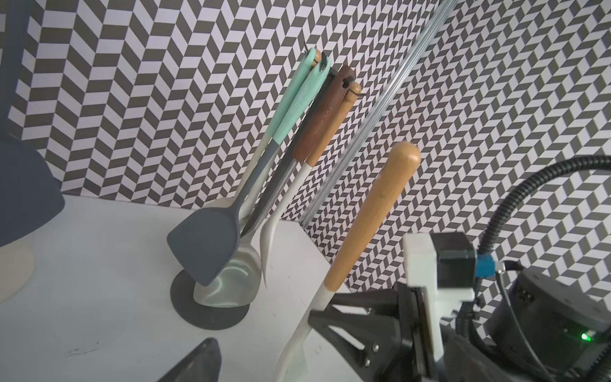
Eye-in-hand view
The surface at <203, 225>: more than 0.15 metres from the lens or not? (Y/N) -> Y
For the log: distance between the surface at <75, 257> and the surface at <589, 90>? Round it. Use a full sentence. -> The surface at <75, 257> and the surface at <589, 90> sit about 1.07 metres from each other.
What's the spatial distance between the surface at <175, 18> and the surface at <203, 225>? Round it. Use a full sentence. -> Between the surface at <175, 18> and the surface at <203, 225>, the distance is 0.32 metres.
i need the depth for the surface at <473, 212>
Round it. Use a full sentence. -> From the viewpoint of this photo, the surface at <473, 212> is 0.61 metres away.
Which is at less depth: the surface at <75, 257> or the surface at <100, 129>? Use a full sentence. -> Comparing the surface at <75, 257> and the surface at <100, 129>, the smaller distance from the camera belongs to the surface at <75, 257>.
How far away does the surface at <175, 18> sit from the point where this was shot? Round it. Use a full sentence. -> From the viewpoint of this photo, the surface at <175, 18> is 0.41 metres away.
